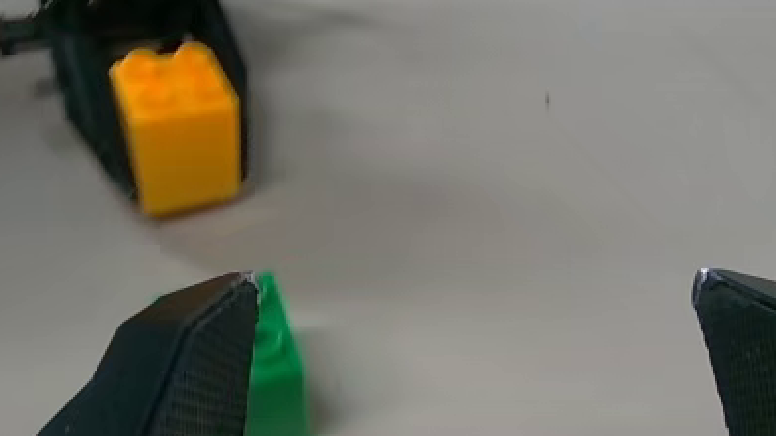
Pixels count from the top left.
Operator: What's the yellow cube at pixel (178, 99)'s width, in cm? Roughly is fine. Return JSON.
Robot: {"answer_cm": 3}
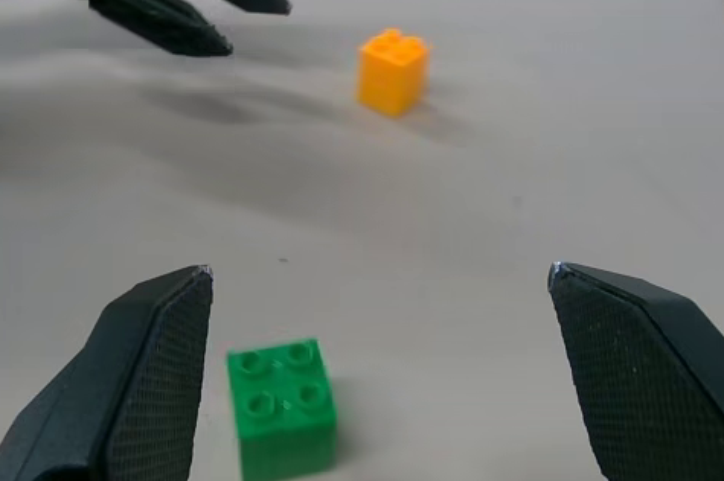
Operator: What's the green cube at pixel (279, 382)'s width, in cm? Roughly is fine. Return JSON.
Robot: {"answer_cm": 3}
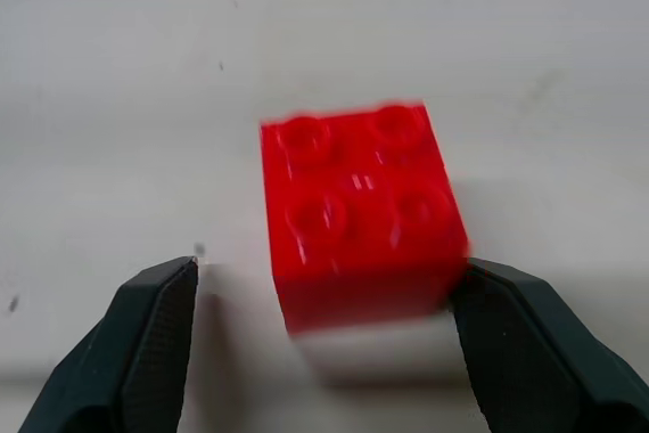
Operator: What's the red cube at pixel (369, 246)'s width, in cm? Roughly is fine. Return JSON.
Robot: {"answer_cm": 3}
